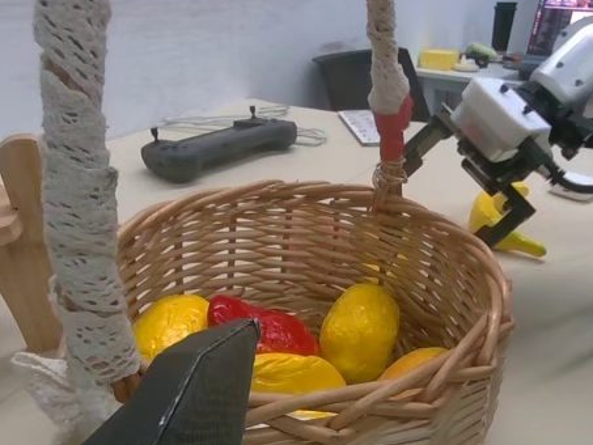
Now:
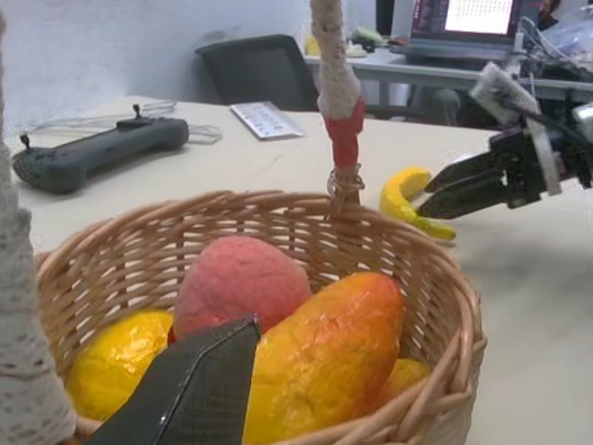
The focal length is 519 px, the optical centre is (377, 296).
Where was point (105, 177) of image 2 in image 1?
[216, 170]
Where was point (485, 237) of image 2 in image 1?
[573, 254]
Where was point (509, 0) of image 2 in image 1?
out of view
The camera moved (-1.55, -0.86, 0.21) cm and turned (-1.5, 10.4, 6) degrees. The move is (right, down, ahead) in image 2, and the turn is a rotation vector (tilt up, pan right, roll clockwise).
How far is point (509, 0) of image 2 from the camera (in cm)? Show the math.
In image 1: out of view, so can't triangulate
Depth ~ 140.8 cm
